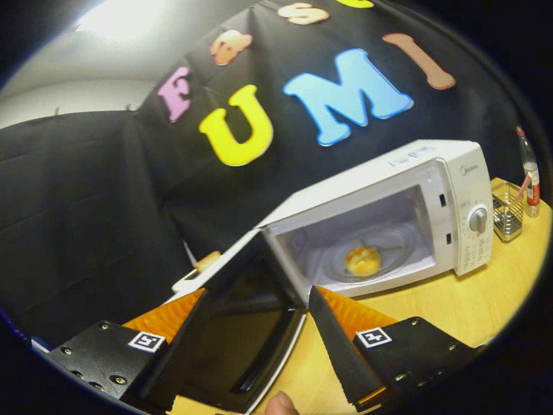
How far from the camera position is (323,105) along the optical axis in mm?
525

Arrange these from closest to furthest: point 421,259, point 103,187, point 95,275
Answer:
point 421,259 → point 95,275 → point 103,187

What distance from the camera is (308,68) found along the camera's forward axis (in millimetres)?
498

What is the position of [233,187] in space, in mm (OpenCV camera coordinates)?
(-160, -86, 748)

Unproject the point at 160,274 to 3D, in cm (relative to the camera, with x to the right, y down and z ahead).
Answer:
(-50.3, 33.6, 73.7)

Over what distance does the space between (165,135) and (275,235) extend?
2.971ft

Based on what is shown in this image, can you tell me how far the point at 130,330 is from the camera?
0.199ft

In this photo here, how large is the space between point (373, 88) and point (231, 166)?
58.3 centimetres

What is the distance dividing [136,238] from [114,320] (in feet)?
1.433

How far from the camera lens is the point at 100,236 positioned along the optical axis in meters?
0.585

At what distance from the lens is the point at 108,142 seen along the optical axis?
75.2cm

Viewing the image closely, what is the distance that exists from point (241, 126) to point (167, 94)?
58.9 cm

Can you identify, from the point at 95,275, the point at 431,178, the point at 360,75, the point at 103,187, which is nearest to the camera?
the point at 431,178

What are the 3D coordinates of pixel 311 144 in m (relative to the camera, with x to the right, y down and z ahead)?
(0.110, -0.220, 0.586)

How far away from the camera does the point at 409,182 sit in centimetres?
21.9

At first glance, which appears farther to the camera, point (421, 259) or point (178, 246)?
point (178, 246)

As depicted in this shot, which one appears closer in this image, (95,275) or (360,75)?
(360,75)

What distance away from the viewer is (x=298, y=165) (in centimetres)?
62.7

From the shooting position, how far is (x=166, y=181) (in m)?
0.887

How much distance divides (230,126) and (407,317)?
2.655ft

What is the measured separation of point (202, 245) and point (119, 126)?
0.965m

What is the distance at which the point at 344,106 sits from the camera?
49.9 cm

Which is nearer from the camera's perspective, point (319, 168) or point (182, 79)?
point (319, 168)
